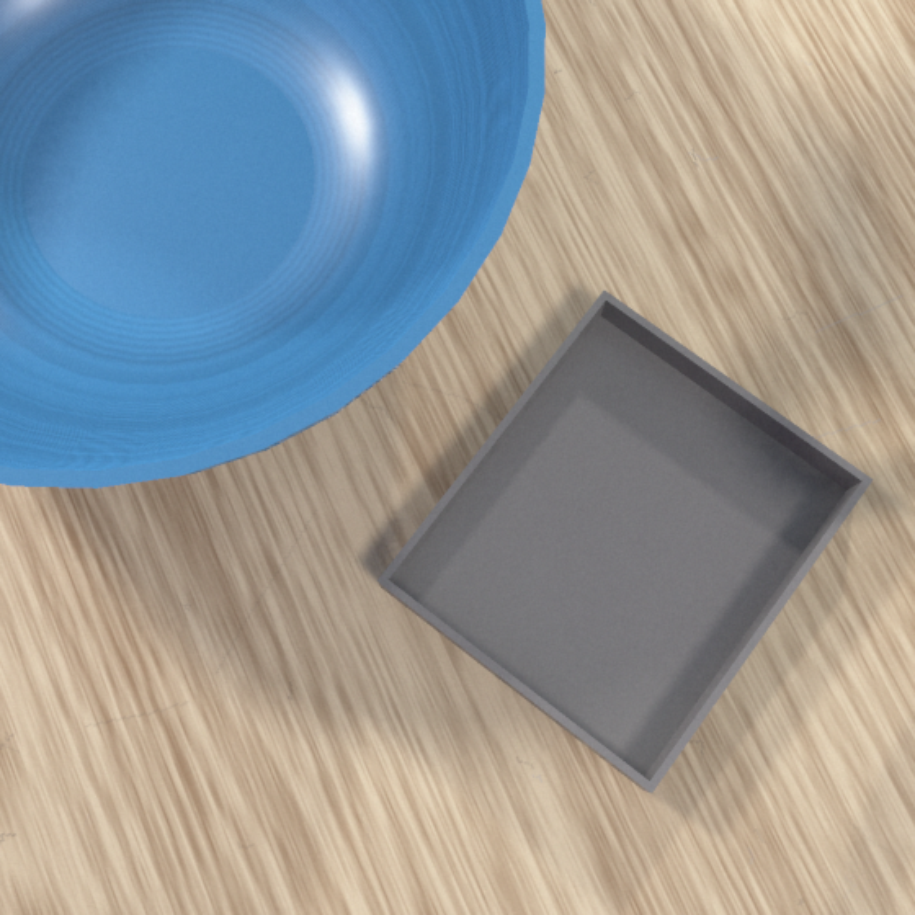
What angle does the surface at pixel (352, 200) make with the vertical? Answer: approximately 79°
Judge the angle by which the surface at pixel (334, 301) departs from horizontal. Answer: approximately 37°
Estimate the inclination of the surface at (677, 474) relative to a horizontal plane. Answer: approximately 0°
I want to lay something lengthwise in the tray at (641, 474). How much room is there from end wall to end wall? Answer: approximately 0.07 meters
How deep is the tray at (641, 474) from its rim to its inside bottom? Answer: approximately 0.01 meters
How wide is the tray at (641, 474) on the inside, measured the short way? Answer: approximately 0.06 meters
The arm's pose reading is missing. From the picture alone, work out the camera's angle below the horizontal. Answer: approximately 77°
